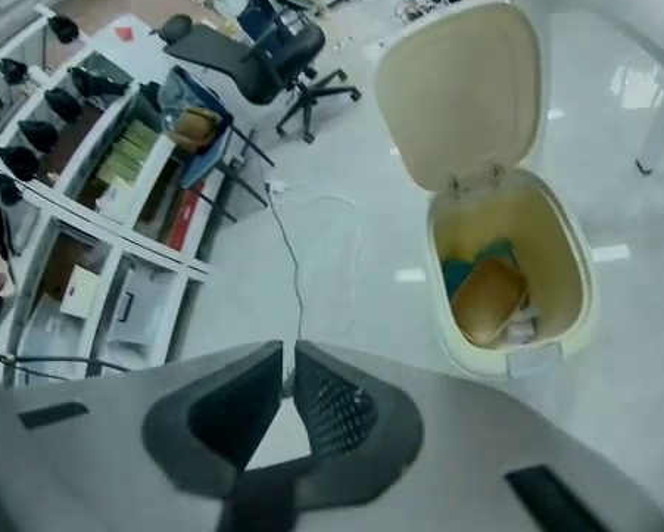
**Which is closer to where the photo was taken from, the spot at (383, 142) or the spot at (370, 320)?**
the spot at (370, 320)

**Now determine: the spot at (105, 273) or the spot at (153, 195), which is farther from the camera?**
the spot at (153, 195)

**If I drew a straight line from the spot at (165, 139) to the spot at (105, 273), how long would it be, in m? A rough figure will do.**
about 0.98 m

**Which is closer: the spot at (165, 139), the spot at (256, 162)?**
the spot at (165, 139)

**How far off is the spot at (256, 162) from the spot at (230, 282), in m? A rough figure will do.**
about 0.96 m

